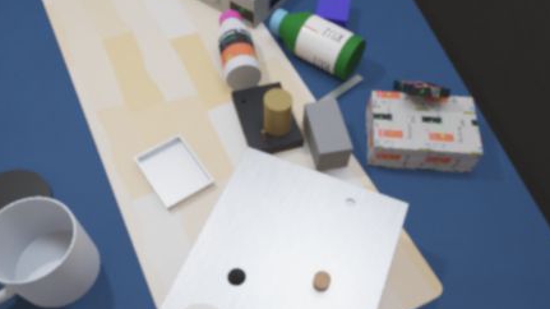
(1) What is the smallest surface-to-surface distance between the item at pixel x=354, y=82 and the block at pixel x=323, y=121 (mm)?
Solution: 13
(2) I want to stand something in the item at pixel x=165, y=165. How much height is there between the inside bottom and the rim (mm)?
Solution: 8
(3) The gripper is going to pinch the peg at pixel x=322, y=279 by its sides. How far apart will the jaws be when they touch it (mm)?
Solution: 16
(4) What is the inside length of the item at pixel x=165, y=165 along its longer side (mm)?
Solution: 71
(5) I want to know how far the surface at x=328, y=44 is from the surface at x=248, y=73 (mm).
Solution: 103
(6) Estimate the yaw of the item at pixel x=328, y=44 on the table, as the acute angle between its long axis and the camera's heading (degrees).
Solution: 57
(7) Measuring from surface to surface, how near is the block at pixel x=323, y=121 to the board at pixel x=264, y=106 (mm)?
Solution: 6
